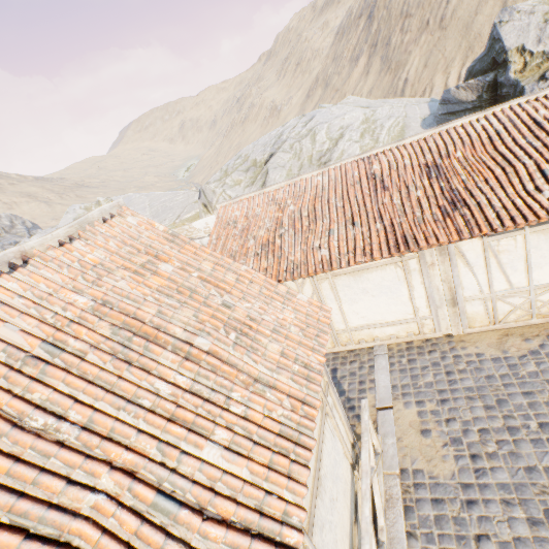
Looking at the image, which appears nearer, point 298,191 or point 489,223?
point 489,223

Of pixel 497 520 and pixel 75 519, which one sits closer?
pixel 75 519

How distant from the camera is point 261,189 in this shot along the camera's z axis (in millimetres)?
10995

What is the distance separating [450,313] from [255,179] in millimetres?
14746

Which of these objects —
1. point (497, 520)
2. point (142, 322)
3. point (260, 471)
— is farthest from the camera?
point (497, 520)

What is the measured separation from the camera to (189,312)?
4.61 meters

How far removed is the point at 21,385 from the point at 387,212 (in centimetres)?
719

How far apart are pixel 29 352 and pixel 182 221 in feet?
69.0

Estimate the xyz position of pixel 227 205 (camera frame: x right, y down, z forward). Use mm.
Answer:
(-1603, -2374, 11357)

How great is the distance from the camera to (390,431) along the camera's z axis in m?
6.73

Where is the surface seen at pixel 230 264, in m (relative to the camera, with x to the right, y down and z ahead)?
(-0.78, -0.18, 5.94)

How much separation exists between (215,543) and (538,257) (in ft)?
26.1

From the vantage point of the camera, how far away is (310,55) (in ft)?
258

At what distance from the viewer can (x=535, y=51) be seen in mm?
13438

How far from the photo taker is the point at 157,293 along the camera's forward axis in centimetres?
469

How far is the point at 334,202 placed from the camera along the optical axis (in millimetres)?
8870

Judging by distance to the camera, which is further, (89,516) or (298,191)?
(298,191)

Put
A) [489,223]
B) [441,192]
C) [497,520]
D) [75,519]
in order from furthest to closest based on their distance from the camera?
[441,192]
[489,223]
[497,520]
[75,519]

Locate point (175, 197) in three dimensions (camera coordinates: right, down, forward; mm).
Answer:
(-7612, -5989, 25653)

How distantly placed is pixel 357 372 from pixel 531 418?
362 centimetres

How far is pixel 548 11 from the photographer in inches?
545

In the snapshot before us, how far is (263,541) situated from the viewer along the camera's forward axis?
2862mm

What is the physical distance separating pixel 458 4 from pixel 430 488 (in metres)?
46.2
